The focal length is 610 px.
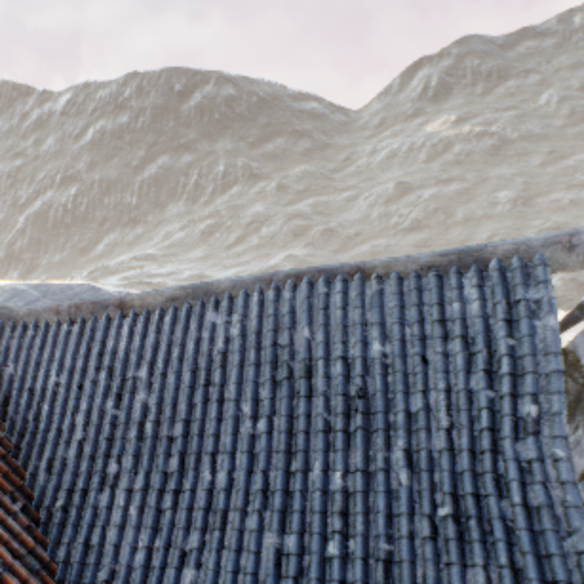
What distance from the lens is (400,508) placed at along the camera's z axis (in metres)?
5.41

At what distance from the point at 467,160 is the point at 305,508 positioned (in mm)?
82059

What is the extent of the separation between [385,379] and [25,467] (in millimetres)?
4173

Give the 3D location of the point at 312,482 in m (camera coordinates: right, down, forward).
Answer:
(0.18, 1.82, 5.74)

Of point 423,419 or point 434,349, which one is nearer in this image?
point 423,419

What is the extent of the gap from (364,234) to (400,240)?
14.1 feet

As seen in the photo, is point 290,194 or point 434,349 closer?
point 434,349

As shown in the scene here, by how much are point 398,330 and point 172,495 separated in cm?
285

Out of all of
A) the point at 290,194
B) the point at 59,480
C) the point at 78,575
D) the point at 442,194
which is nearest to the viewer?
the point at 78,575

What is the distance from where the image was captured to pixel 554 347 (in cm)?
603

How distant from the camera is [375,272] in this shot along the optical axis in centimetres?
697

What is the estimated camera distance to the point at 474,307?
6.50 meters

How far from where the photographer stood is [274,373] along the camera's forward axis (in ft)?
21.4

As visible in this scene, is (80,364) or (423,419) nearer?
(423,419)

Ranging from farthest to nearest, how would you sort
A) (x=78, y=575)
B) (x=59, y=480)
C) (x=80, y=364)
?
(x=80, y=364), (x=59, y=480), (x=78, y=575)

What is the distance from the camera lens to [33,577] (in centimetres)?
538

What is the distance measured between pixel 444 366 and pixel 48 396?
4522 millimetres

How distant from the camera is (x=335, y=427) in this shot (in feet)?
19.8

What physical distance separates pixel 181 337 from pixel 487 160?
80.4m

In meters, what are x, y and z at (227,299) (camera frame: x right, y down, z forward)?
(-0.79, 0.12, 7.23)

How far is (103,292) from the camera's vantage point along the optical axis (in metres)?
24.7

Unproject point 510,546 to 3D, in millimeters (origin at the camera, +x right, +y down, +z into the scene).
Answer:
(1719, 2077, 5086)

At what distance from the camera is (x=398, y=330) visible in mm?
6488
